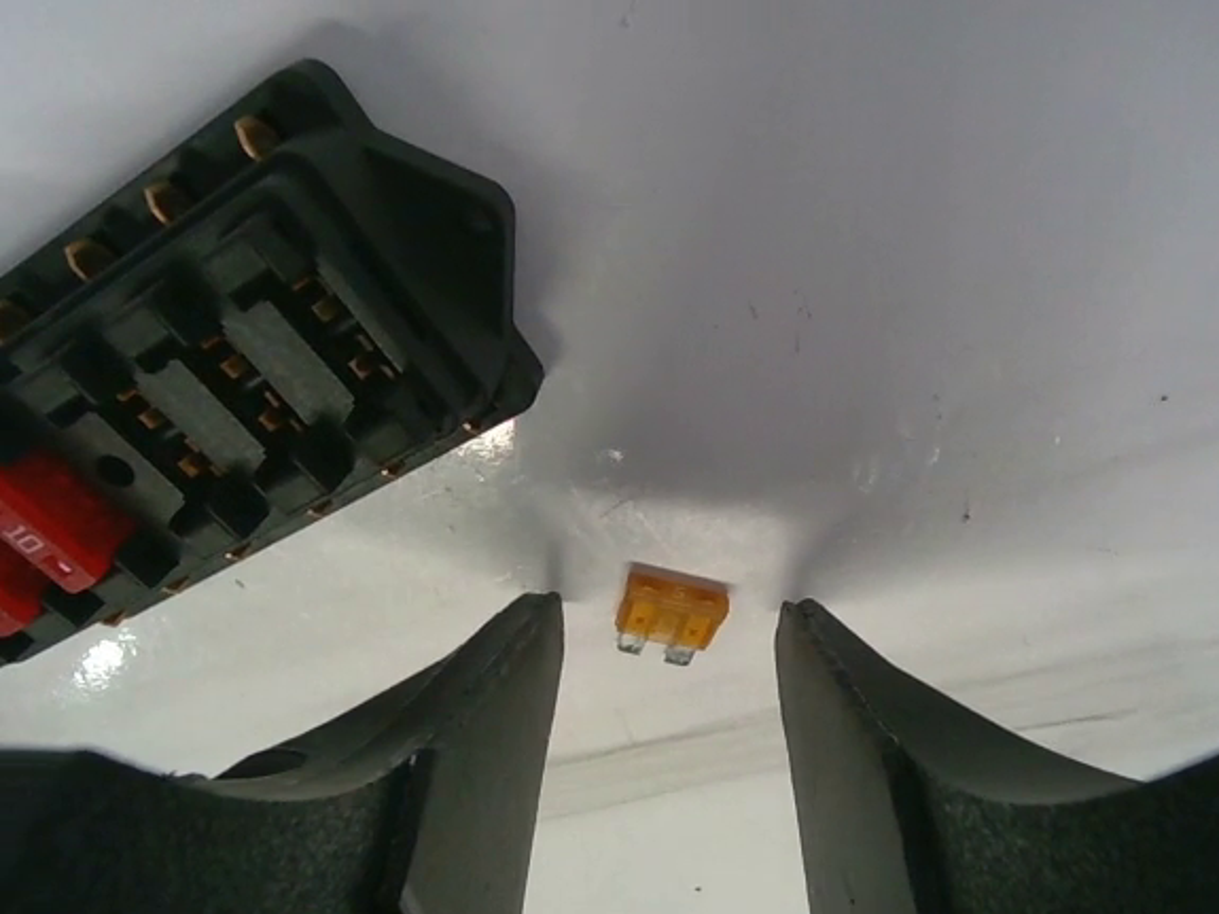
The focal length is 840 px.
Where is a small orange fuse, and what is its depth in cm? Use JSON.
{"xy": [675, 609], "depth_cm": 15.3}
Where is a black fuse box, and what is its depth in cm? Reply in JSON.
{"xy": [270, 327], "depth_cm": 9.6}
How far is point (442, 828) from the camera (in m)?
0.071
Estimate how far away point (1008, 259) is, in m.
0.118
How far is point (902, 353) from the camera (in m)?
0.127
